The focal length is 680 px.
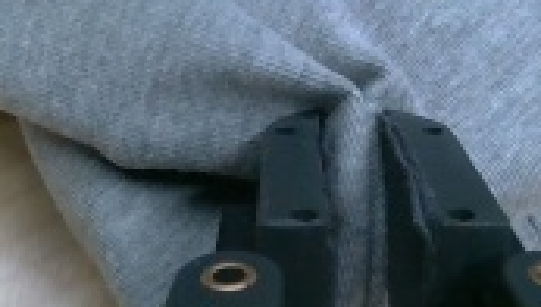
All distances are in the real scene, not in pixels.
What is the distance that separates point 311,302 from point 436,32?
56 mm

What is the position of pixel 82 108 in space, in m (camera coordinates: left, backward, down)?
(0.027, -0.097, -0.007)

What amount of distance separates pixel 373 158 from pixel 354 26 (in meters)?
0.02

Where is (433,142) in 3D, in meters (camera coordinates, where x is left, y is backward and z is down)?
(-0.022, -0.090, -0.001)

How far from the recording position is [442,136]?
0.301 feet

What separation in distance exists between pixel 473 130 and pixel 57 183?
0.218 ft

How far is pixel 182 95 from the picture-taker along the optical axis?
9.6 centimetres

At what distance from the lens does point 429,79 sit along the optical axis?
10.9 centimetres

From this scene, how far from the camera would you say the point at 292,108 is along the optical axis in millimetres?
99

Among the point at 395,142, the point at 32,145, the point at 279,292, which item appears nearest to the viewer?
the point at 279,292

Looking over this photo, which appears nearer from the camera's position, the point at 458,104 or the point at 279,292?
the point at 279,292

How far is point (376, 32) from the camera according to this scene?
109 mm

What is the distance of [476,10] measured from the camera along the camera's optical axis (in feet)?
0.39

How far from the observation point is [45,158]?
0.363 feet

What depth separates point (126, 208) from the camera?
101 mm

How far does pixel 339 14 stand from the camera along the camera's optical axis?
106 mm

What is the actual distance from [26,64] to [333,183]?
0.154ft

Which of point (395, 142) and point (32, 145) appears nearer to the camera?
point (395, 142)

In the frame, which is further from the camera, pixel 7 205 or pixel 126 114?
pixel 7 205

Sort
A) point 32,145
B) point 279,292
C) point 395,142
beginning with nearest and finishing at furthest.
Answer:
point 279,292 → point 395,142 → point 32,145

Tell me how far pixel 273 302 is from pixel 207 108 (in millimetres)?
38

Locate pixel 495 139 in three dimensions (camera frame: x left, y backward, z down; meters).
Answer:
(-0.036, -0.108, -0.002)
